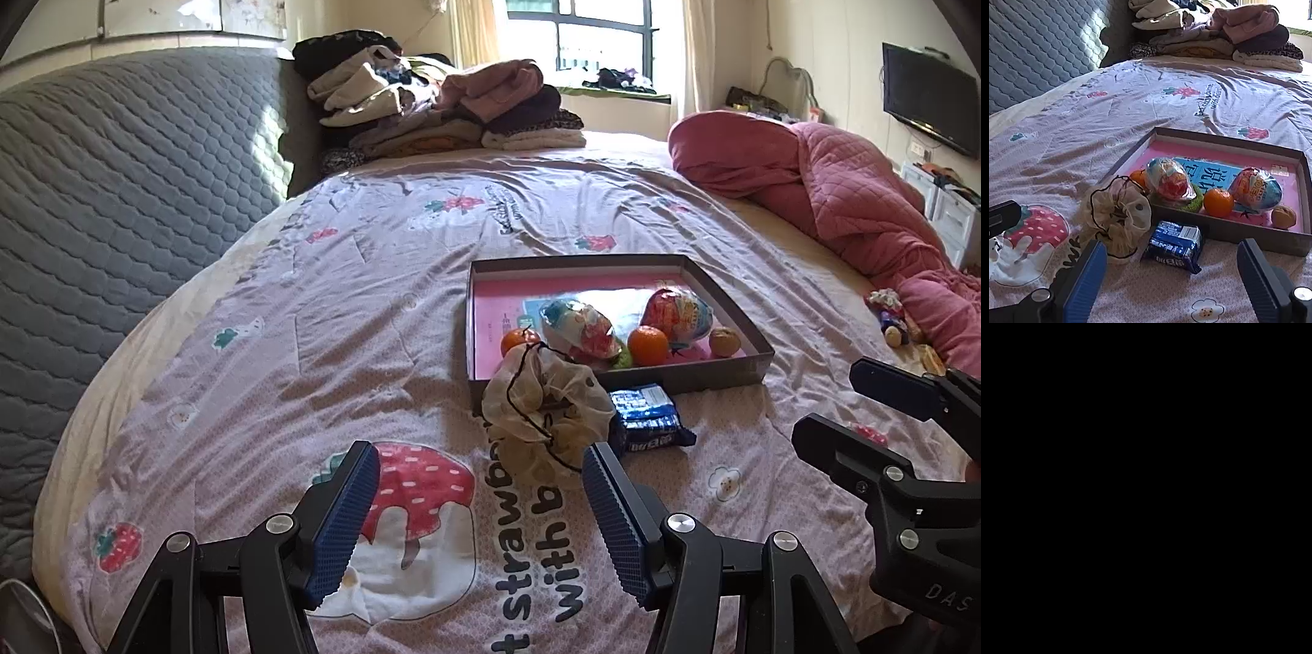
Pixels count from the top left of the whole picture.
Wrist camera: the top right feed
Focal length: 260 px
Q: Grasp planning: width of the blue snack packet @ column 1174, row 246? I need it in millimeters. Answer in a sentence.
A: The breadth of the blue snack packet @ column 1174, row 246 is about 59 mm.
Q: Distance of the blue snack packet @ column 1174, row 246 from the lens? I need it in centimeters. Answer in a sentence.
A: From the viewpoint of this photo, the blue snack packet @ column 1174, row 246 is 26.6 cm away.
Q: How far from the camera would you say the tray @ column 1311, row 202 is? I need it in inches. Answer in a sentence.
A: From the lens, the tray @ column 1311, row 202 is about 12.8 in away.
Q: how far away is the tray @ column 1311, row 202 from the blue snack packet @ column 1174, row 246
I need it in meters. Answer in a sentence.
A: As the crow flies, the blue snack packet @ column 1174, row 246 to the tray @ column 1311, row 202 is 0.206 m.
